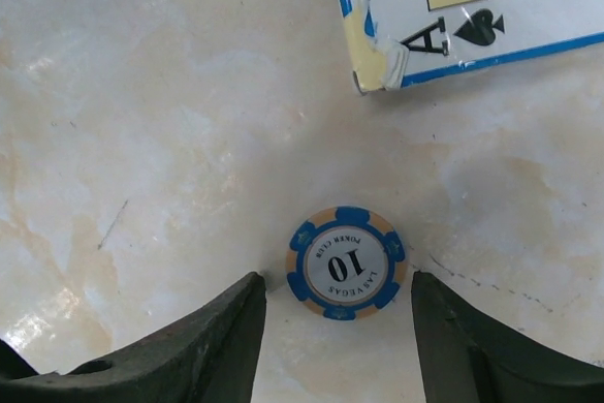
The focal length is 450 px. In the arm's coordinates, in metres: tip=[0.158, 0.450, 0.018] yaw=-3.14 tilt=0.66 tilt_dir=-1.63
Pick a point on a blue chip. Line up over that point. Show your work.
Blue chip: pixel (345, 262)
Going straight down, the gripper lands at: (340, 277)
Offset right in the picture ≈ 0.001 m
Offset up in the picture ≈ 0.005 m
Picture right, in the arm's axes = (cos(yaw), sin(yaw)) = (cos(-3.14), sin(-3.14)) = (-1.000, -0.002)
Picture up, in the arm's axes = (-sin(yaw), cos(yaw)) = (0.002, -1.000)
Move = offset right * picture right + offset up * picture up = 0.001 * (-1.000, -0.002) + 0.005 * (0.002, -1.000) = (-0.001, -0.005) m
Goal = tip + move = (0.158, 0.450) + (-0.001, -0.005) = (0.157, 0.445) m
Length of the move = sqrt((-0.001)^2 + (-0.005)^2) = 0.005 m
Lined up already (within 0.02 m)? 0.005 < 0.02, so yes
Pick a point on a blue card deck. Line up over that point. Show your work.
Blue card deck: pixel (525, 9)
Going straight down, the gripper lands at: (340, 277)
Offset right in the picture ≈ 0.045 m
Offset up in the picture ≈ 0.080 m
Picture right, in the arm's axes = (cos(yaw), sin(yaw)) = (cos(-3.14), sin(-3.14)) = (-1.000, -0.002)
Picture up, in the arm's axes = (-sin(yaw), cos(yaw)) = (0.002, -1.000)
Move = offset right * picture right + offset up * picture up = 0.045 * (-1.000, -0.002) + 0.080 * (0.002, -1.000) = (-0.045, -0.080) m
Goal = tip + move = (0.158, 0.450) + (-0.045, -0.080) = (0.113, 0.370) m
Length of the move = sqrt((-0.045)^2 + (-0.080)^2) = 0.092 m
Lined up already (within 0.02 m)? 0.092 >= 0.02, so no
